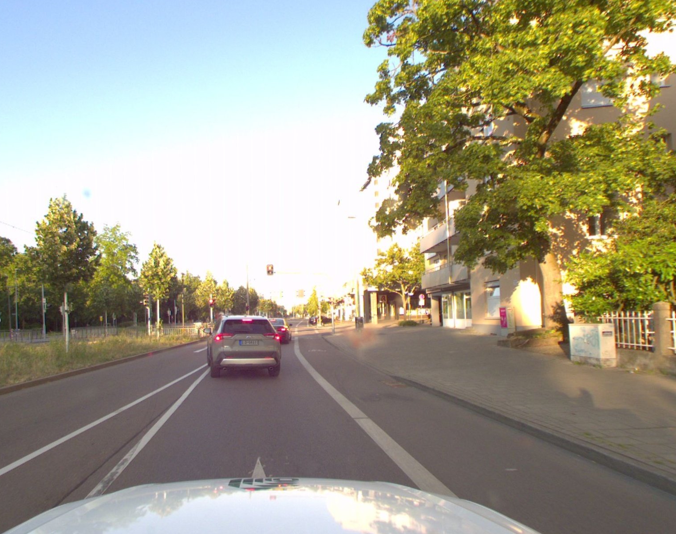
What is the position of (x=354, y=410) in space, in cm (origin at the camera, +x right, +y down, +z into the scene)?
(24, 239, 723)

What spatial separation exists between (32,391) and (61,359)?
15.6 feet

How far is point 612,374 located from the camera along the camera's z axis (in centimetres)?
992

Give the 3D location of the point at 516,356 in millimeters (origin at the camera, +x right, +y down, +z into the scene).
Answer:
(5092, 2681, 13755)

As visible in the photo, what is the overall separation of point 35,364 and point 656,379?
15.7 meters

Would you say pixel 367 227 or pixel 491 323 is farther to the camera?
pixel 491 323

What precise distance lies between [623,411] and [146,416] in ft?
22.5

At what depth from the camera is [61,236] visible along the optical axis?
45.6 ft

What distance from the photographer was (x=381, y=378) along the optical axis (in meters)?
11.3

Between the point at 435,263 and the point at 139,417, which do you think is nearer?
the point at 139,417

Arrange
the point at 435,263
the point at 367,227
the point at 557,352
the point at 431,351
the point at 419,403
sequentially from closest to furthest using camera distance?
1. the point at 419,403
2. the point at 557,352
3. the point at 431,351
4. the point at 367,227
5. the point at 435,263

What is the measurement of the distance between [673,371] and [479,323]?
15.3m

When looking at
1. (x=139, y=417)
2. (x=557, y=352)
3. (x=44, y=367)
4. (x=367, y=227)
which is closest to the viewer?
(x=139, y=417)

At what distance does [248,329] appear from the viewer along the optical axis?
10.4 m

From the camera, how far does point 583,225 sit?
2056 cm

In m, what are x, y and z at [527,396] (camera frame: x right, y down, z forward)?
(3.09, 2.20, 7.80)

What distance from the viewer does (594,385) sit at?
867cm

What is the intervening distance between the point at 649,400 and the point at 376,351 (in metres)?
11.3

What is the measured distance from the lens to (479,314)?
24669 mm

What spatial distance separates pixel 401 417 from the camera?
22.3 feet

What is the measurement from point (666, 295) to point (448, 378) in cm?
567

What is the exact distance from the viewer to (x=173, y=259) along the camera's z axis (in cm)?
2527

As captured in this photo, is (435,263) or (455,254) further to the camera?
(435,263)
